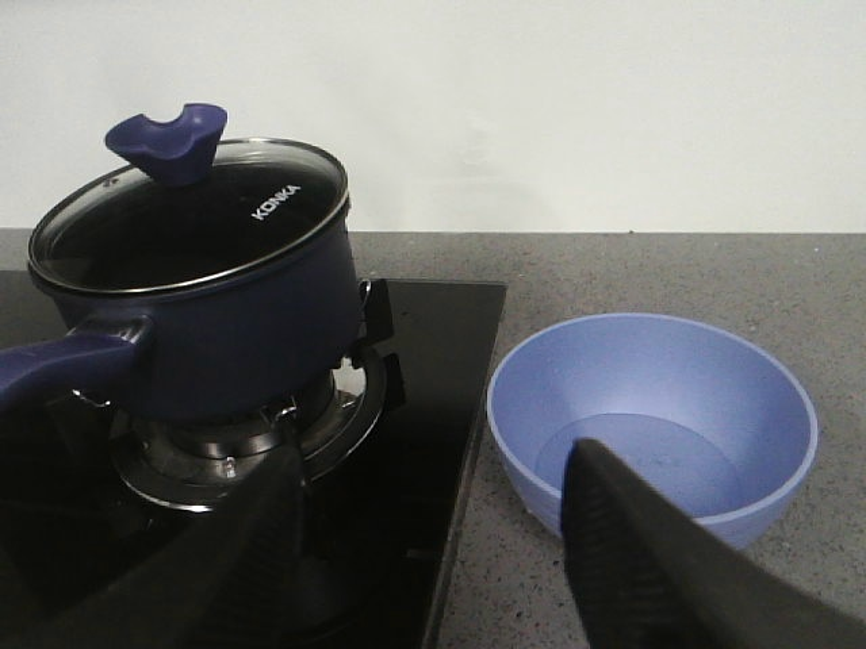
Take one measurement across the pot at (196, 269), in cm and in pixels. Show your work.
Actual size ≈ 17.2 cm
Edge pixels: (174, 421), (197, 104)
Size in pixels = sqrt((197 - 174)^2 + (421 - 104)^2) = 318 px
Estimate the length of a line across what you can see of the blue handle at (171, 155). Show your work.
Actual size ≈ 3.3 cm
Edge pixels: (165, 124), (178, 186)
Size in pixels = sqrt((178 - 165)^2 + (186 - 124)^2) = 63 px
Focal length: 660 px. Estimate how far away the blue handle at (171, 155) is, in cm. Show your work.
Distance from the camera = focal length * actual size / size in pixels = 660 * 3.3 / 63 = 34.6 cm
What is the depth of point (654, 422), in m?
0.383
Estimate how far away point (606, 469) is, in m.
0.100
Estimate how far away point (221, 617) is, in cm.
7.5
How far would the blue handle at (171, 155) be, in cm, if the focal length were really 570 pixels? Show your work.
Distance from the camera = focal length * actual size / size in pixels = 570 * 3.3 / 63 = 29.9 cm
